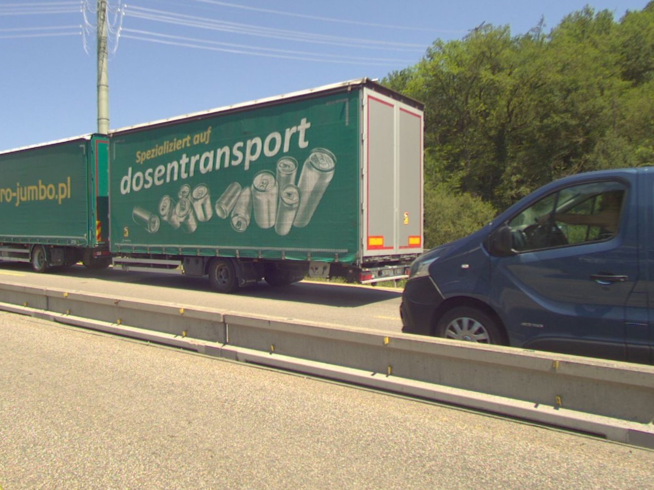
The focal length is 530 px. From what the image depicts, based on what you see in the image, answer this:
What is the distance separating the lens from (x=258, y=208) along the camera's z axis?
425 inches

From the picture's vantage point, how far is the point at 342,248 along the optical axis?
9.69 m

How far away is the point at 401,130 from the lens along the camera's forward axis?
900 cm

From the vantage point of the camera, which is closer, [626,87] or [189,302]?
[189,302]

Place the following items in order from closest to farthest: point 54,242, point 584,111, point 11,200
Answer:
point 54,242 < point 11,200 < point 584,111

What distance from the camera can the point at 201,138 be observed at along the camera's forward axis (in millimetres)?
11631

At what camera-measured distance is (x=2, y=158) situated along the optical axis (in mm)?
16979

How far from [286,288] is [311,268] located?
1.23 meters

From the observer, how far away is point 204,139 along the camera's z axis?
11.5 meters

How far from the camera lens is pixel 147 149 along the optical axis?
12696 millimetres

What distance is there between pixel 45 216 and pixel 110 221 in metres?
3.41

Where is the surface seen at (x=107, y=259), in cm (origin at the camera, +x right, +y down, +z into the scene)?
(-650, 45, 1516)

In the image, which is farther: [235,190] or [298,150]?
[235,190]

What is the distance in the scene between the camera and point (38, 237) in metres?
15.8

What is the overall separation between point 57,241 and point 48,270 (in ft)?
3.32

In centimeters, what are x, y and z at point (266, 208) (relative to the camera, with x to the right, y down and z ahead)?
(-122, -72, 1068)

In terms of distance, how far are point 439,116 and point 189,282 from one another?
7882mm

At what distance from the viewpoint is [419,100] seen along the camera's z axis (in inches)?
354

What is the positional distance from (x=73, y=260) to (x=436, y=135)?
10.9 meters

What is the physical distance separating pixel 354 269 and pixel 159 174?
5.64 meters

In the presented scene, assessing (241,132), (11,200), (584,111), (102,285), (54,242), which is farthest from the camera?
(584,111)

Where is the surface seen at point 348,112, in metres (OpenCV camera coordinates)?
(0.37, -2.29, 9.55)

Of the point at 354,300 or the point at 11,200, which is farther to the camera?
the point at 11,200
